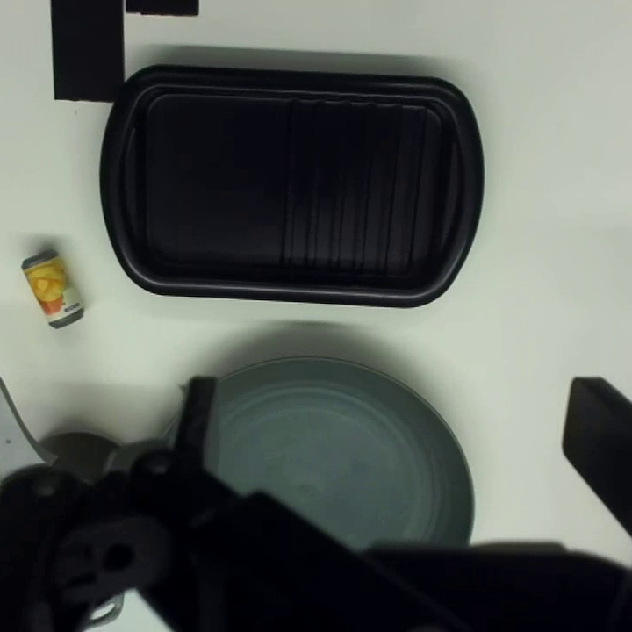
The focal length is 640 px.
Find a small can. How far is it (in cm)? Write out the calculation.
Pixel: (54, 290)
Edge pixels: (37, 252), (70, 324)
Size in the image = sqrt((70 - 37)**2 + (324 - 252)**2) = 79 px
Real size ~ 5.6 cm
Distance = focal length * real size / size in the image = 640 * 5.6 / 79 = 45.4 cm
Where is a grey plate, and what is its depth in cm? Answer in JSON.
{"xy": [319, 448], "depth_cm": 50.7}
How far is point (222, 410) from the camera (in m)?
0.492
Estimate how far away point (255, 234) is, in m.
0.465
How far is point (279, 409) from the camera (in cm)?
49.9
